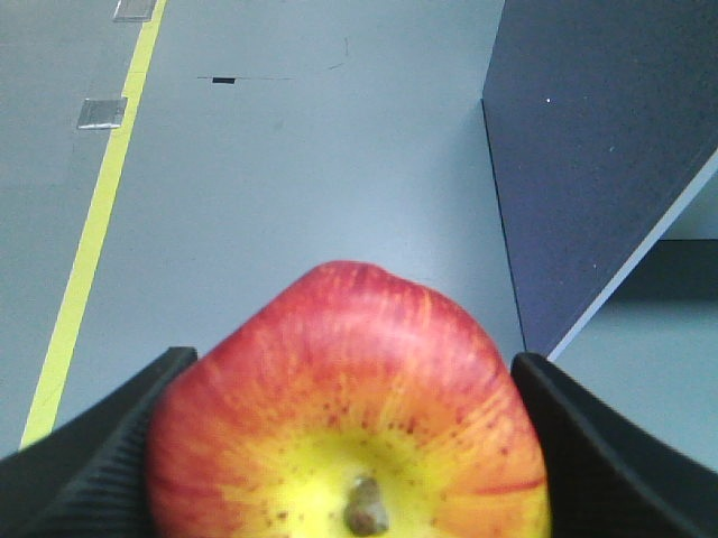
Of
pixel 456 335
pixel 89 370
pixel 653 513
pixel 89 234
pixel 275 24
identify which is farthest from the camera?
pixel 275 24

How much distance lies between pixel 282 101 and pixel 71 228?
0.627 m

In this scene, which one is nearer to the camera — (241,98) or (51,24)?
(241,98)

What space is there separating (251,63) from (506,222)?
0.873 meters

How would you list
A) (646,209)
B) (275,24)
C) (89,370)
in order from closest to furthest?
(646,209) → (89,370) → (275,24)

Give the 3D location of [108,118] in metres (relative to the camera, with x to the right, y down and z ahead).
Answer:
(-0.672, -0.365, 1.507)

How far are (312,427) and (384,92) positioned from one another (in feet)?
5.007

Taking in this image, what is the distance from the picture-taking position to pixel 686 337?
1.157 metres

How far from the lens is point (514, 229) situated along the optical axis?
121.8 cm

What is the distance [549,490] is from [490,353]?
0.026 metres

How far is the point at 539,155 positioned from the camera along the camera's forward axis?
1.048m

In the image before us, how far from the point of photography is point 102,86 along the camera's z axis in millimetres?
1569

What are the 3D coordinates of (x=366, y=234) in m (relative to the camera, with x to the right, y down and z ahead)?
(0.022, -0.043, 1.301)

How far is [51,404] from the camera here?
1.113 meters

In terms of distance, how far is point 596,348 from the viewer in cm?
114.8

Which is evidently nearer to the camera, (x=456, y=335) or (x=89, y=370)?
(x=456, y=335)

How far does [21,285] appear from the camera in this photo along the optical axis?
1.252 m

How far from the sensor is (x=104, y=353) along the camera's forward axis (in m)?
1.165

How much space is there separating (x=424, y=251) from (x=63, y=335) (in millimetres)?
805

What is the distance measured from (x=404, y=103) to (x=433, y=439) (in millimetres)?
1498

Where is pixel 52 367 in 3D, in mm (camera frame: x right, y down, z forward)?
(-629, 236, 1153)

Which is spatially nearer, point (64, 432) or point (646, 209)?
point (64, 432)

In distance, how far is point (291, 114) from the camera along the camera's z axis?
4.931 feet
